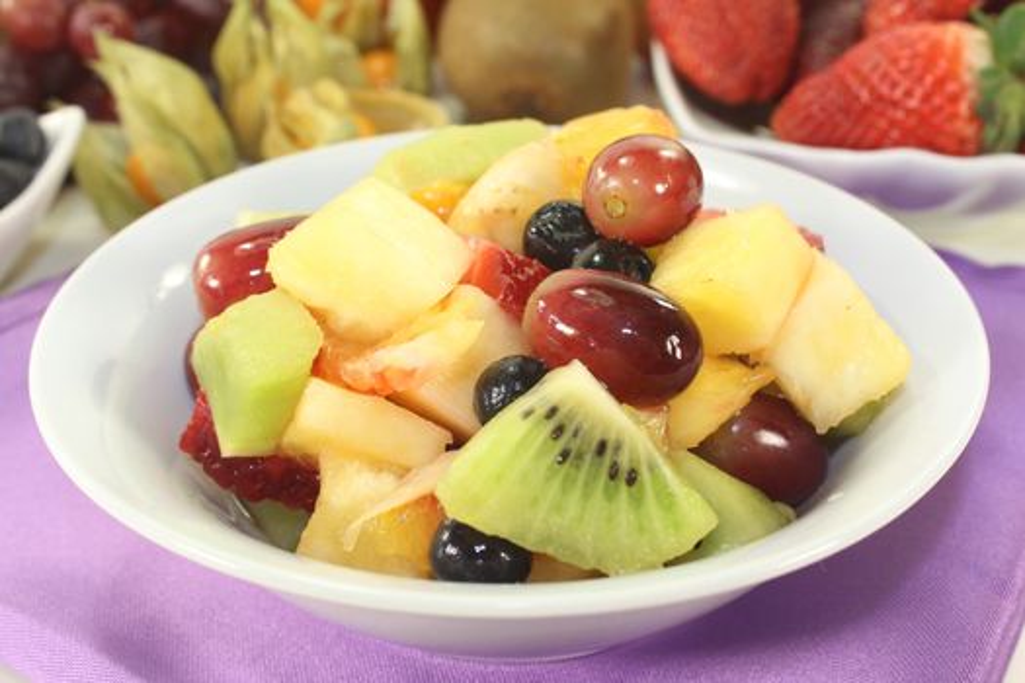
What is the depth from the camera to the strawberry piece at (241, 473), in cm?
22.9
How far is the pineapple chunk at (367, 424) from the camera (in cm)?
21.2
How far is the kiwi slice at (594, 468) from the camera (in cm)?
19.8
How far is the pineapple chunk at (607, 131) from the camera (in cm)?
26.5
